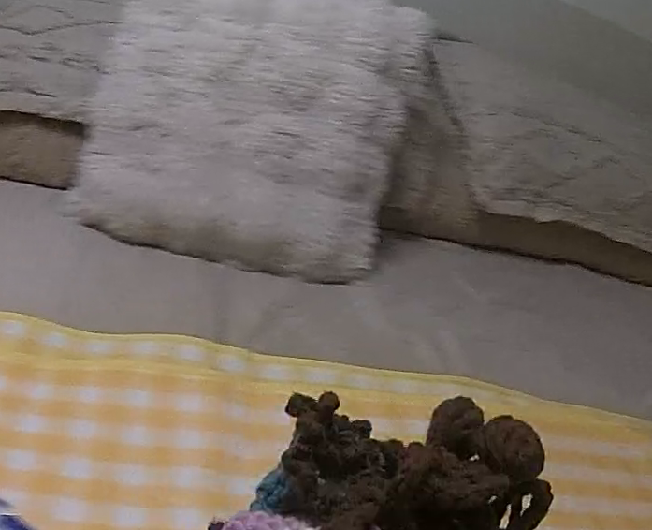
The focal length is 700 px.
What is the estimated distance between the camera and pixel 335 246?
0.783 m

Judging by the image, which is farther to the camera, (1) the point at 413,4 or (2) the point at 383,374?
(1) the point at 413,4

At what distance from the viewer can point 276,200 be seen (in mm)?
762

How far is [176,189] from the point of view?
0.756m

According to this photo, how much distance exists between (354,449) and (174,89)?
687 millimetres

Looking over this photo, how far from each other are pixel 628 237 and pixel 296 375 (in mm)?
676

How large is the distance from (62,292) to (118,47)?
320 mm

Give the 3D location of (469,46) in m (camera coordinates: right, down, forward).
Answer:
(0.254, -0.409, 1.216)

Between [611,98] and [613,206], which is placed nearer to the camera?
[613,206]

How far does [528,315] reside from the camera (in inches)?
33.88

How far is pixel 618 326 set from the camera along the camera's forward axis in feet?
2.988

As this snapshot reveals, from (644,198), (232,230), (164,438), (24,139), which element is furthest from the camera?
(644,198)

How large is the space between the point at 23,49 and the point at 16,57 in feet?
0.052

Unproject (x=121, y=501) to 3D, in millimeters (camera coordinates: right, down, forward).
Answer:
(-136, 151, 425)

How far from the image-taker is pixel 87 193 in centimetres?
78.2

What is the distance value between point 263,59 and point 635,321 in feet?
2.025

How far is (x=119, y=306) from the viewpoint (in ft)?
2.113

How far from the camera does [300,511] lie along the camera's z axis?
0.426ft

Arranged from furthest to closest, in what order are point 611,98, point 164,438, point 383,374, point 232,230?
point 611,98, point 232,230, point 383,374, point 164,438

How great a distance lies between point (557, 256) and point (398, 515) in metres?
0.979

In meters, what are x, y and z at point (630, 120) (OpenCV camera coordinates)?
(0.554, -0.297, 1.197)

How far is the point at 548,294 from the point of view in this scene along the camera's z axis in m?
0.942

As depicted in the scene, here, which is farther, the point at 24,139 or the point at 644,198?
the point at 644,198
